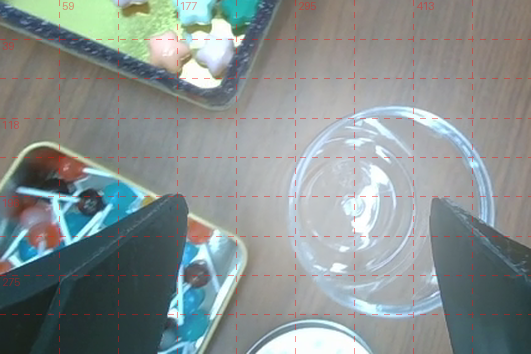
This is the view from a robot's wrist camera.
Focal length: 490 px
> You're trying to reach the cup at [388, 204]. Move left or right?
Right.
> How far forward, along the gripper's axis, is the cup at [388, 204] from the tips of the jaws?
About 7.8 cm.
